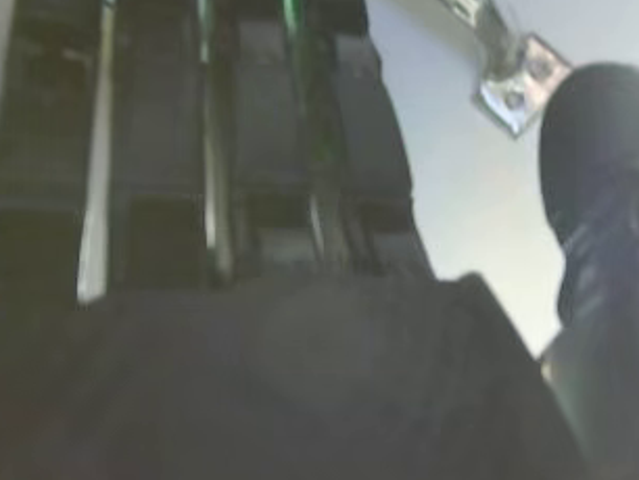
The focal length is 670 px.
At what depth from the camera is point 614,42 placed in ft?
0.658

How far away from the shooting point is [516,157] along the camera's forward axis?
203 millimetres

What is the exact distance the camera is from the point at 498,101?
0.201m

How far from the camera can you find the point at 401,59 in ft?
0.667

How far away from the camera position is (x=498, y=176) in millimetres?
203

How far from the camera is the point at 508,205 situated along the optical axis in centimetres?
20.4
